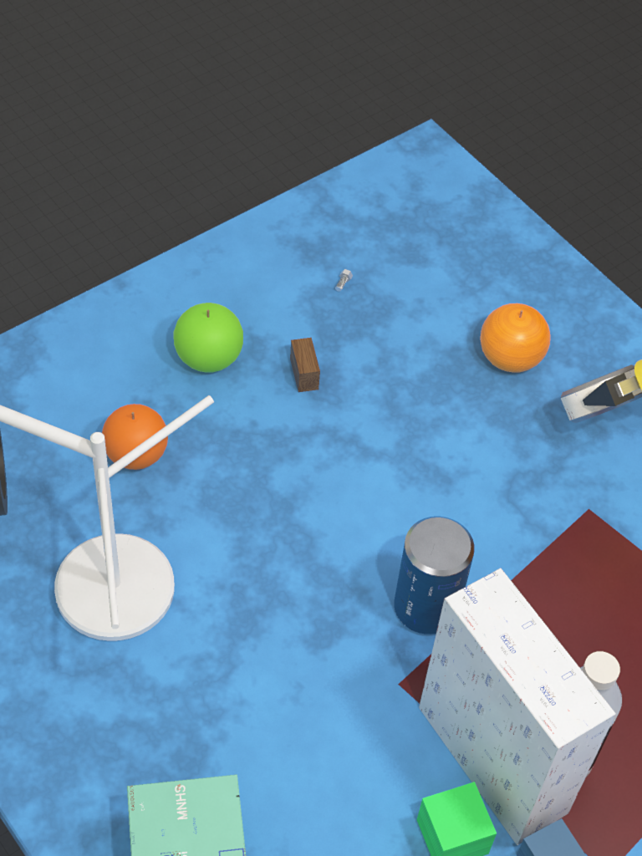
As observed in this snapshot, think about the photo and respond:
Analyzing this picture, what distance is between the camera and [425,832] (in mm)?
1368

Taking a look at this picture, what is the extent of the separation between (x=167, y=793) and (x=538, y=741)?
32.5cm

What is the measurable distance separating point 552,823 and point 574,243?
64.06 inches

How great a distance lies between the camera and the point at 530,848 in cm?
133.8

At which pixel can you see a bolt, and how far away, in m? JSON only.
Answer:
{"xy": [343, 278], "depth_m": 1.762}

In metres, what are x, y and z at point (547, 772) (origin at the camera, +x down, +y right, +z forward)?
(0.284, 0.186, 1.249)

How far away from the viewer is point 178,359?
1.693m

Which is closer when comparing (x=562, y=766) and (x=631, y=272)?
(x=562, y=766)

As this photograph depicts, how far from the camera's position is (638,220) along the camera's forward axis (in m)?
2.844

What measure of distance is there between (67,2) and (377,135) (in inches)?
28.67

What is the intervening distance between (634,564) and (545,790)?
13.78 inches

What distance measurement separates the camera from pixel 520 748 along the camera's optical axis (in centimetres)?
127.7

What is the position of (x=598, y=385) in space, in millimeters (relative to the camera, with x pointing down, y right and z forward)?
(-43, 283, 1549)

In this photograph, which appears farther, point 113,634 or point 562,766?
point 113,634

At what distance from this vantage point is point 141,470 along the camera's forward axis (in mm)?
1603

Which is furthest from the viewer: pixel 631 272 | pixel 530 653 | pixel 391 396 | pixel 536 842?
pixel 631 272

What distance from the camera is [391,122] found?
9.736ft

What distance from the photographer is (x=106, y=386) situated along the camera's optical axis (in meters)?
1.665

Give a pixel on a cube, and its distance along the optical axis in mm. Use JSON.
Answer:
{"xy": [456, 822], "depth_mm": 1338}
